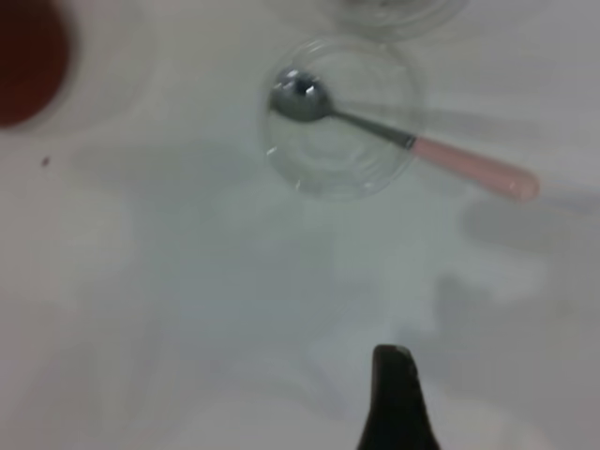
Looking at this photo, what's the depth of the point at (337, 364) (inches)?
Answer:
The camera is 12.1 in from the point at (337, 364).
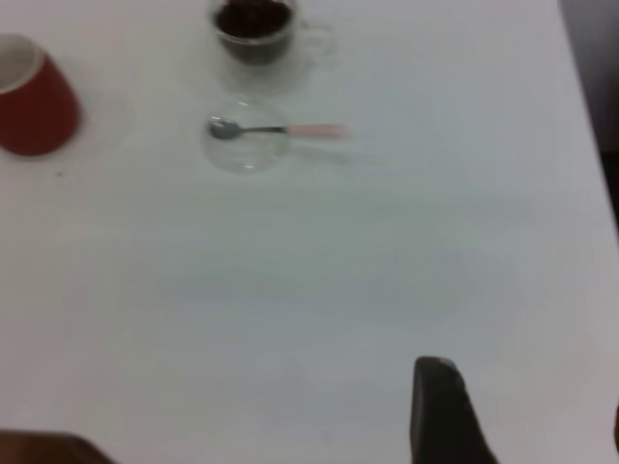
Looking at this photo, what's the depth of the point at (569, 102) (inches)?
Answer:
The camera is 22.6 in from the point at (569, 102).
